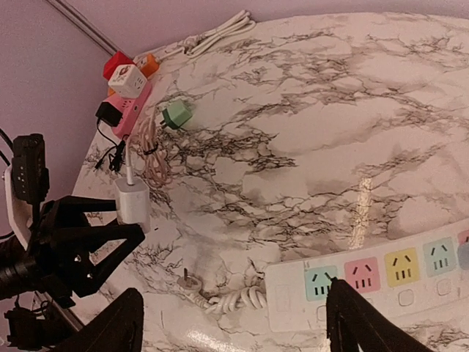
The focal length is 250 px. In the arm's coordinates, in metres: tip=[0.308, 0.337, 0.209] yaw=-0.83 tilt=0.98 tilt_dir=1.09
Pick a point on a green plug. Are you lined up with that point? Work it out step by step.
Green plug: at (176, 114)
Where the gripper would land if lowered vertically: (307, 288)
Error right in the picture: about -0.189 m
Error up in the picture: about 0.290 m
Picture right, in the arm's axes = (cos(yaw), sin(yaw)) = (cos(-0.83), sin(-0.83)) = (0.675, -0.738)
Picture up, in the arm's axes = (-sin(yaw), cos(yaw)) = (0.738, 0.675)
Move = error right * picture right + error up * picture up = -0.189 * (0.675, -0.738) + 0.290 * (0.738, 0.675) = (0.086, 0.335) m
Target = tip + move = (0.308, 0.337) + (0.086, 0.335) = (0.394, 0.672) m
Distance to move = sqrt(0.086^2 + 0.335^2) = 0.346 m
Lined up (within 0.02 m)? 0.346 >= 0.02, so no
